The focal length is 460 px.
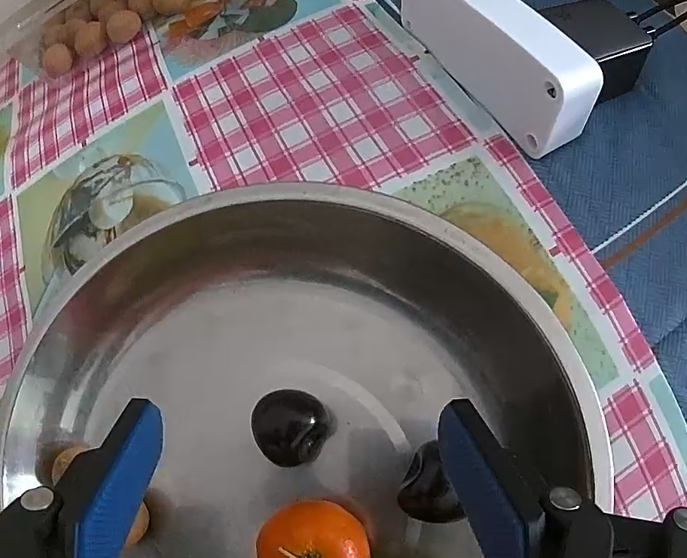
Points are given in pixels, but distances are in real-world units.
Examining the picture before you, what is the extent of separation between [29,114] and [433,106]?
29.0 centimetres

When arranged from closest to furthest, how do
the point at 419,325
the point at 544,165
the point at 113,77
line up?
the point at 419,325, the point at 544,165, the point at 113,77

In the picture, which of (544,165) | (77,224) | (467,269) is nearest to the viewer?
(467,269)

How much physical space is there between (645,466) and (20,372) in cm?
26.0

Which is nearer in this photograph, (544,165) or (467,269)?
(467,269)

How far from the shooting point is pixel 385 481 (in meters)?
0.160

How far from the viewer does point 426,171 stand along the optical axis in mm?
204

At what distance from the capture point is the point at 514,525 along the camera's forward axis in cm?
6.6

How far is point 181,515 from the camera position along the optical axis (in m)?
0.163

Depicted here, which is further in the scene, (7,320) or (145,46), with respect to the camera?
(145,46)

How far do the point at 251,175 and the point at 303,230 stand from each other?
59 millimetres

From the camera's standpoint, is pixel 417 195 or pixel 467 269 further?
pixel 417 195

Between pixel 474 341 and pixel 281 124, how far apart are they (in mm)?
142

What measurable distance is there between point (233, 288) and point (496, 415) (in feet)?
0.382

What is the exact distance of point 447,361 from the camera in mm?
168

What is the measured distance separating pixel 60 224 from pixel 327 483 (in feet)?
0.651

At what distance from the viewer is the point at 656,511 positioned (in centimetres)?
13.5

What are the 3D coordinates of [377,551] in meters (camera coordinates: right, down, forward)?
(0.015, 0.101, 0.150)

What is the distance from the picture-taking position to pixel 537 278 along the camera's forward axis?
7.05 inches

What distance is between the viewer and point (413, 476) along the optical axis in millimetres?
142

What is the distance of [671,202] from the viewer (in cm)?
18.2

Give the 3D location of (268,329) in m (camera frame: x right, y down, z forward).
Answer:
(-0.030, 0.021, 0.185)

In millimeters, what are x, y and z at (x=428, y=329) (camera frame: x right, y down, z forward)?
(32, 19, 172)
